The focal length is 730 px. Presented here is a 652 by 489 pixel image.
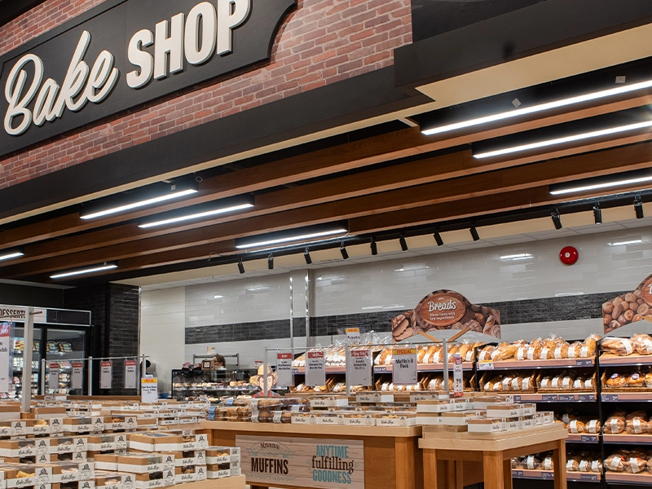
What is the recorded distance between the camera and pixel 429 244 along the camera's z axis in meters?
10.1

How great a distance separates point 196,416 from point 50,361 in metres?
7.56

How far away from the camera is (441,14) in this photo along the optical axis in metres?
5.02

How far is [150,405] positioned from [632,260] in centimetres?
647

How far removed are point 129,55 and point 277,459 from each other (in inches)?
182

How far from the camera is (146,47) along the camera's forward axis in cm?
744

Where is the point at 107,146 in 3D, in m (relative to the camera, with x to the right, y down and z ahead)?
(-2.31, -1.04, 7.65)

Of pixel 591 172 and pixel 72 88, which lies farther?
pixel 72 88

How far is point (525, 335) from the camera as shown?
10.2 meters

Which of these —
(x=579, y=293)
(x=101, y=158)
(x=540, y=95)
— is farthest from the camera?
(x=579, y=293)

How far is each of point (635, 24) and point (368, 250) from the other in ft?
22.2

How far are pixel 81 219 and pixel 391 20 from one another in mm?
4748

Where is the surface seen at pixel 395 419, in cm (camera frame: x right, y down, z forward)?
(42, 106, 447)

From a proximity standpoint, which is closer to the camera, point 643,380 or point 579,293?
point 643,380

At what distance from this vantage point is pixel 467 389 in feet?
29.2

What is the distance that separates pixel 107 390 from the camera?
1293 centimetres

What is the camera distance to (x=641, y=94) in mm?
5164

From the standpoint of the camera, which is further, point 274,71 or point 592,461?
point 592,461

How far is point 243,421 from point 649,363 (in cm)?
447

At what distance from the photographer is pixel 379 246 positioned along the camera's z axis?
10.3m

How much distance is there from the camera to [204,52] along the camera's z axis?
6.83 meters

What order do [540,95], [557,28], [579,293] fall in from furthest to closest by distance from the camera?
[579,293] > [540,95] > [557,28]

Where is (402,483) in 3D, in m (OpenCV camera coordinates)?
(0.45, 1.42, 4.38)
